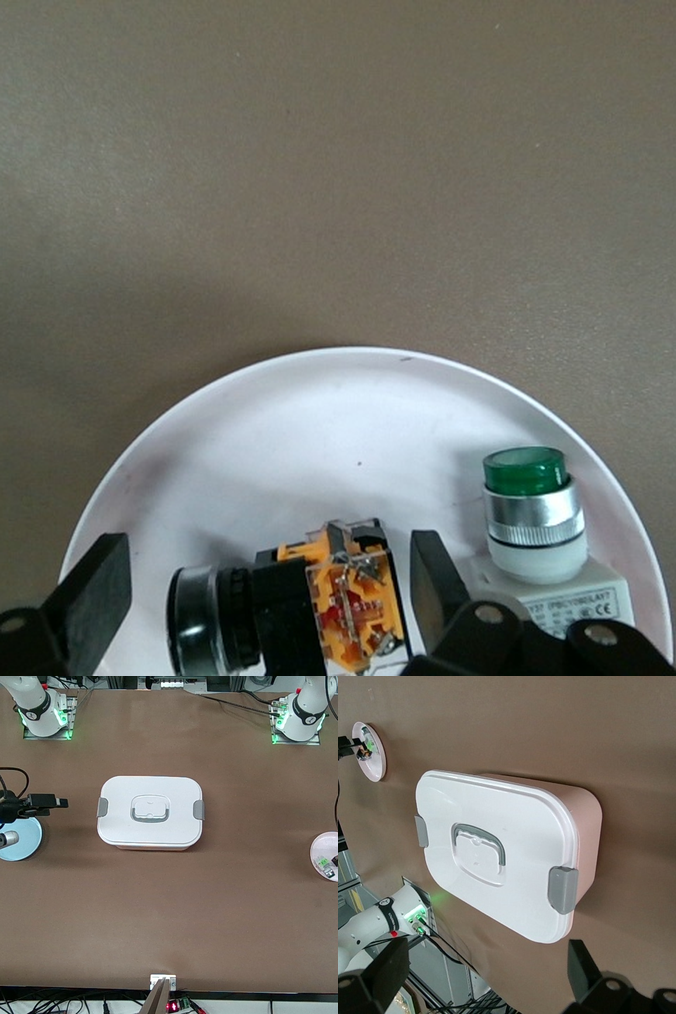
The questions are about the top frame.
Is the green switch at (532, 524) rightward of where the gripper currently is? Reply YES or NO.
YES

